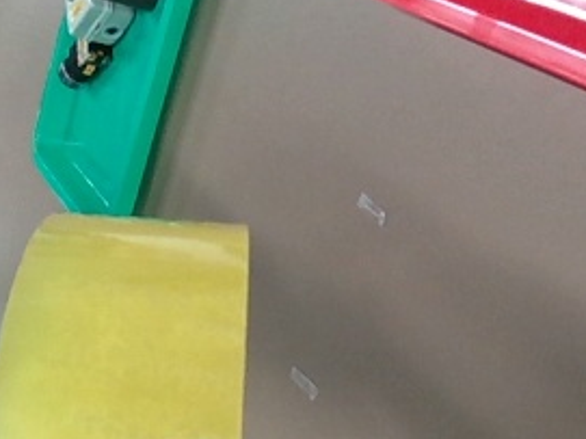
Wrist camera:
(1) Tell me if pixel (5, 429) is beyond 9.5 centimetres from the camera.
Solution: yes
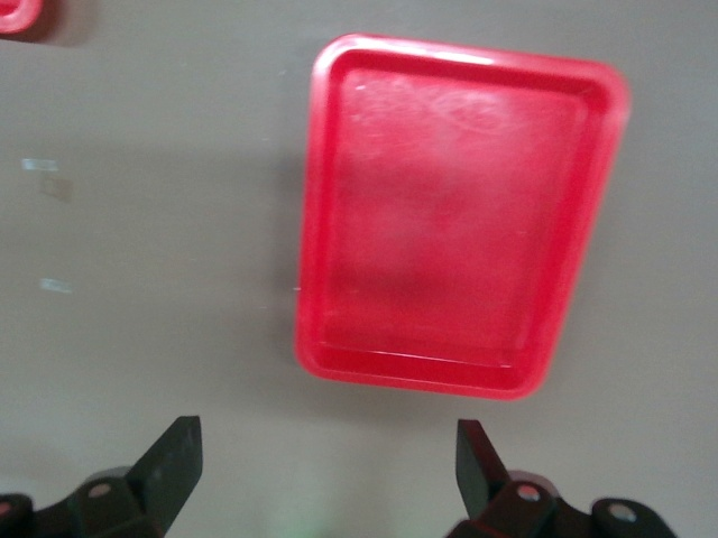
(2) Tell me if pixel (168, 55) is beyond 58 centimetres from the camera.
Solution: no
